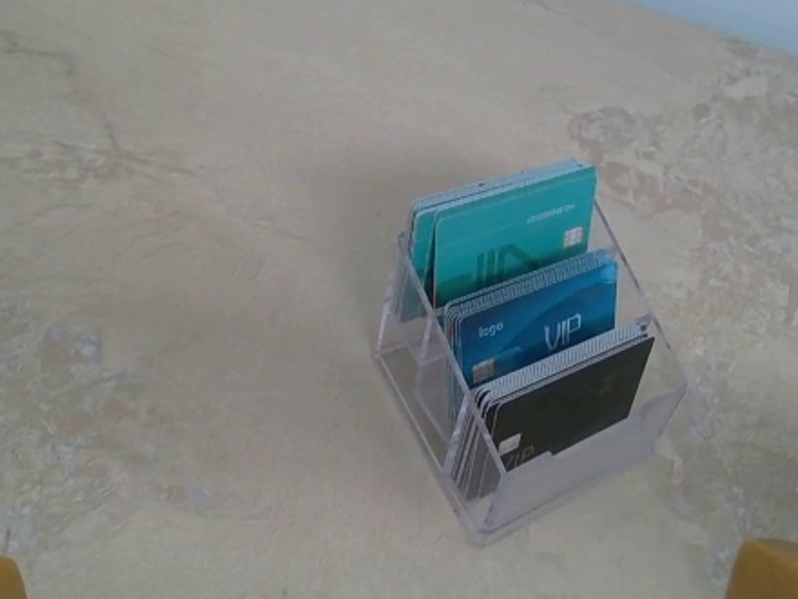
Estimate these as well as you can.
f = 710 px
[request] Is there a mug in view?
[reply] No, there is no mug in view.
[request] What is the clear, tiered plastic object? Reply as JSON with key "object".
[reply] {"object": "card holder"}
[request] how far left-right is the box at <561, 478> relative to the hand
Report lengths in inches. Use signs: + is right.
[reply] +3.1
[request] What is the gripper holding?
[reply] Nothing
